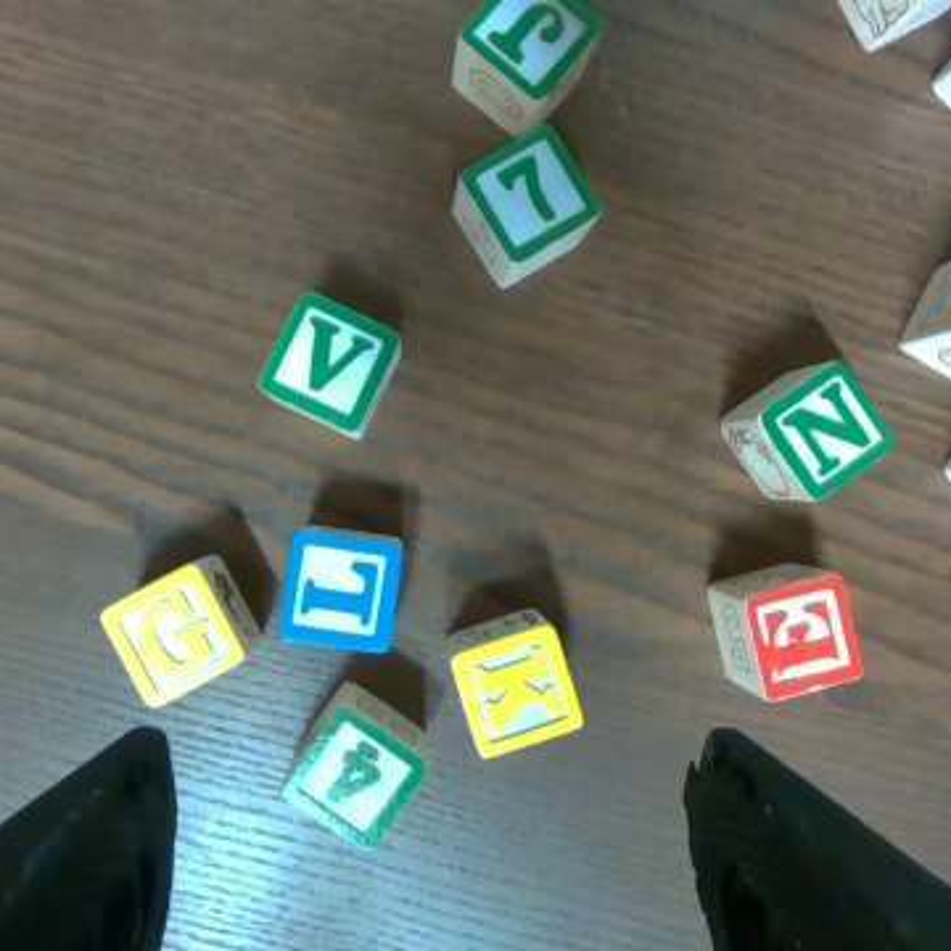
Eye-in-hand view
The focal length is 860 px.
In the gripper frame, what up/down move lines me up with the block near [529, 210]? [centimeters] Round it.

up by 3 centimeters

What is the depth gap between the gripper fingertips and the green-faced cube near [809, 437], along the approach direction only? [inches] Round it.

6 inches

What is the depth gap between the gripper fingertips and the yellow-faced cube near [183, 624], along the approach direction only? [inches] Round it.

5 inches

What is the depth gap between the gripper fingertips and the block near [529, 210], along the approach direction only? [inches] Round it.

7 inches

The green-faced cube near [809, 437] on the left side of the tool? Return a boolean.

false

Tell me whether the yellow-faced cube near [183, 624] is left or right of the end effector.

left

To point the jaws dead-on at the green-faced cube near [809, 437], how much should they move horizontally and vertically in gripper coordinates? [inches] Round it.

right by 4 inches, down by 1 inch

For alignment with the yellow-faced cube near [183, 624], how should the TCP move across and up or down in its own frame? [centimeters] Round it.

left by 6 centimeters, down by 7 centimeters

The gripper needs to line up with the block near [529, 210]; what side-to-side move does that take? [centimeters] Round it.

right by 3 centimeters

